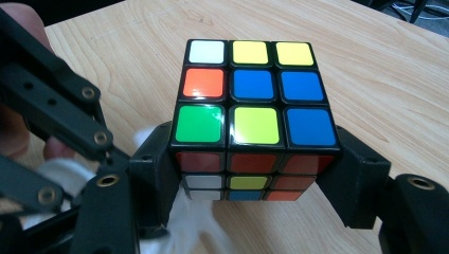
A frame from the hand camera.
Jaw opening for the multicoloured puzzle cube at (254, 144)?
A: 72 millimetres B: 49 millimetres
B: 49 millimetres
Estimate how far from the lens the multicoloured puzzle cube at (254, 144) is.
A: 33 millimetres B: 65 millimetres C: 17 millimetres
B: 65 millimetres
